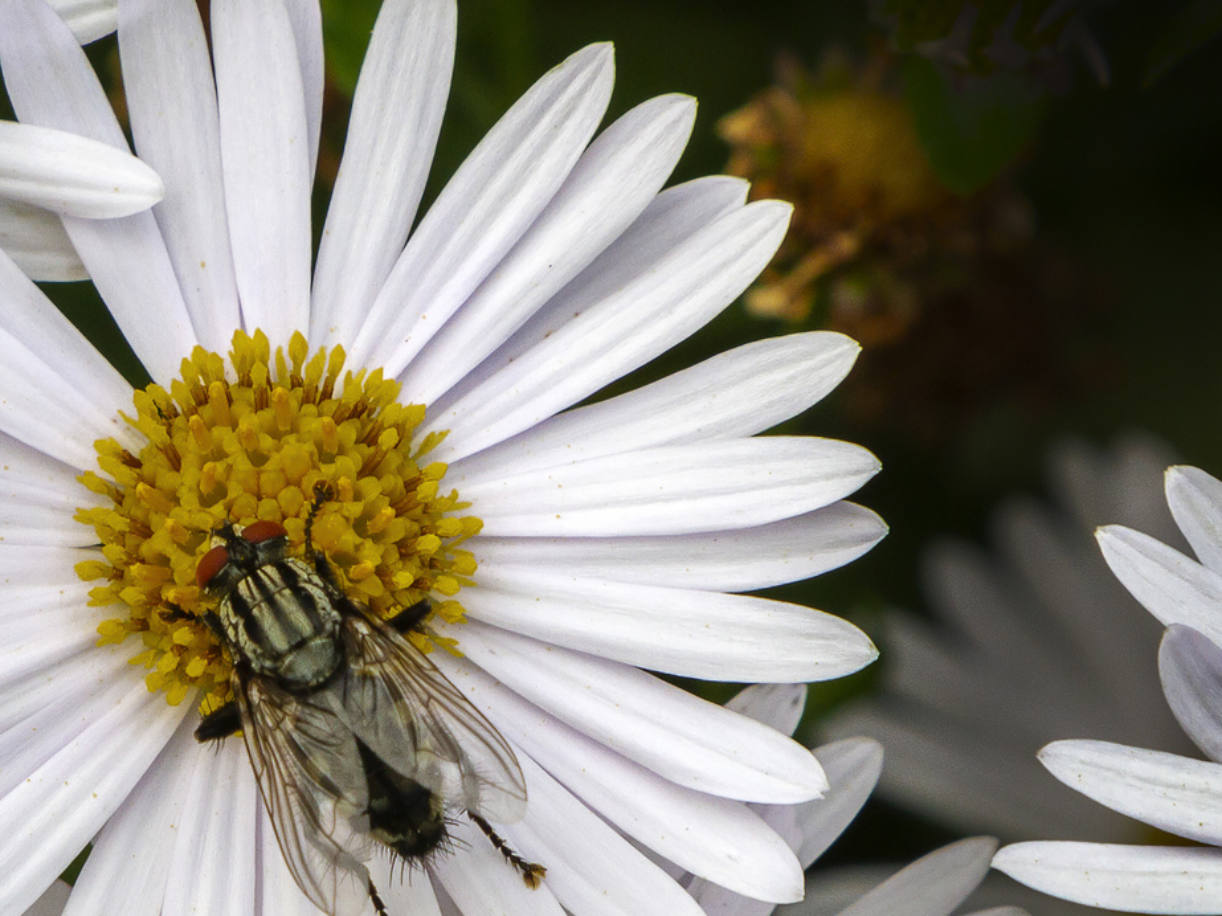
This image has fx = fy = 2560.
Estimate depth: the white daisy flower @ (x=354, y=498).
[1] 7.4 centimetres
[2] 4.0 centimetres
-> 1
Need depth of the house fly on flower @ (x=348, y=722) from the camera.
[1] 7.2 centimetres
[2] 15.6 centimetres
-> 1
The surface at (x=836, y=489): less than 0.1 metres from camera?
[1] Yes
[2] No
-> 1
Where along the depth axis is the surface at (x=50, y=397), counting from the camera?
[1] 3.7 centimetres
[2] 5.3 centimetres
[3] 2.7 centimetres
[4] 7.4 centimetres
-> 4
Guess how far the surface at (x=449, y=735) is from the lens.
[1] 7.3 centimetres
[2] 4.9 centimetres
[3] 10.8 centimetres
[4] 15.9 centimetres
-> 1
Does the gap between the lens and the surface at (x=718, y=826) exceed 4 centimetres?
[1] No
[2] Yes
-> 2
